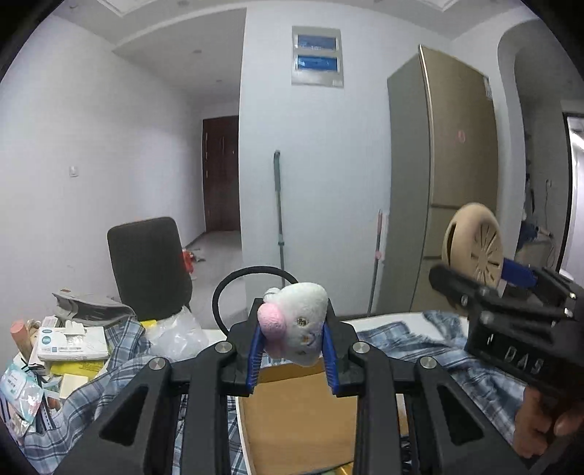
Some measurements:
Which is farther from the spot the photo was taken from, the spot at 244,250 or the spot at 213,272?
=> The spot at 213,272
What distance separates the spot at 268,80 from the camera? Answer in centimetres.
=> 110 cm
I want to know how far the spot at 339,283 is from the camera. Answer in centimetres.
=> 151 cm
